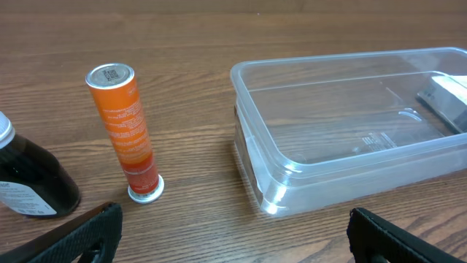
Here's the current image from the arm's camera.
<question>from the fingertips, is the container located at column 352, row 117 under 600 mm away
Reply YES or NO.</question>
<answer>YES</answer>
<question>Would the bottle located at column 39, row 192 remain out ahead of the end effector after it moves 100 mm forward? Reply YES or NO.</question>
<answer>NO</answer>
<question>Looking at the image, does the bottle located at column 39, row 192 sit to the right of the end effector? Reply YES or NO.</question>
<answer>NO</answer>
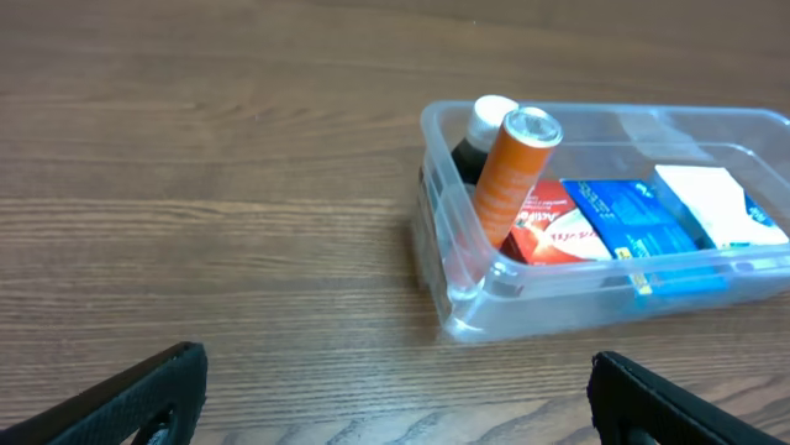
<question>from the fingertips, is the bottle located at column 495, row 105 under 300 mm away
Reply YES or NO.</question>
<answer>YES</answer>
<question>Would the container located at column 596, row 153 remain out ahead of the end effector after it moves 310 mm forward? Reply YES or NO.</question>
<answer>NO</answer>
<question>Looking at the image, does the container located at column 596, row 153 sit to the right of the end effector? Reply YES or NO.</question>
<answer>YES</answer>
